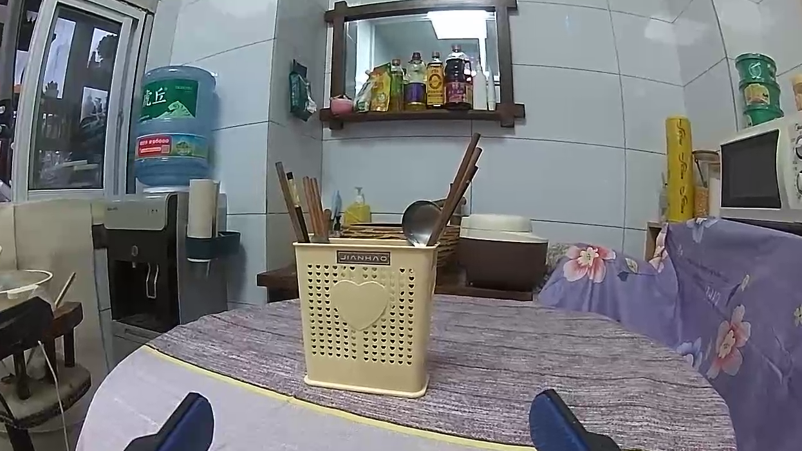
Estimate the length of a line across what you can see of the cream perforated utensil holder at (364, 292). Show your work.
Actual size ~ 13.2 cm
Edges: (301, 312), (430, 320)
Size in the image = sqrt((430 - 301)**2 + (320 - 312)**2) = 129 px
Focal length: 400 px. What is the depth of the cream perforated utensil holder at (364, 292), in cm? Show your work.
Depth = focal length * actual size / size in the image = 400 * 13.2 / 129 = 40.9 cm
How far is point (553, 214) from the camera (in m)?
1.312
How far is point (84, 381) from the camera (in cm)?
62.3
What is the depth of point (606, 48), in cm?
112.1
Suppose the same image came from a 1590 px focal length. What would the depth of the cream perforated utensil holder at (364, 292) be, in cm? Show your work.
Depth = focal length * actual size / size in the image = 1590 * 13.2 / 129 = 162.7 cm
